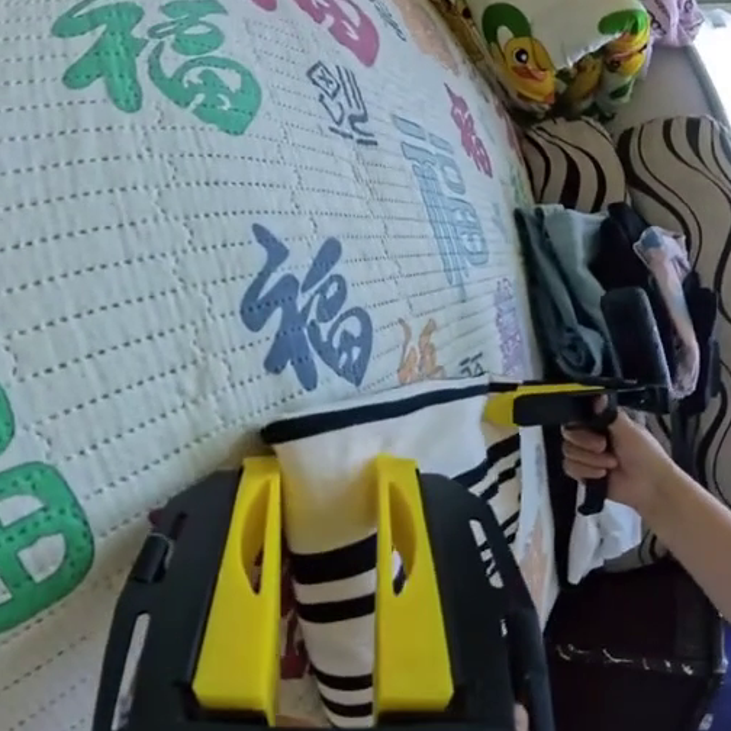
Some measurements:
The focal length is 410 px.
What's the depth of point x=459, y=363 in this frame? ~324 millimeters
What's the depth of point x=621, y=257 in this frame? ~592 millimeters
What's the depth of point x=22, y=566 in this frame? ~81 millimeters
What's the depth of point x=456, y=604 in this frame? ~70 millimeters
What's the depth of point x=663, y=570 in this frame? ~764 millimeters
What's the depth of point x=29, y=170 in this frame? ~102 millimeters
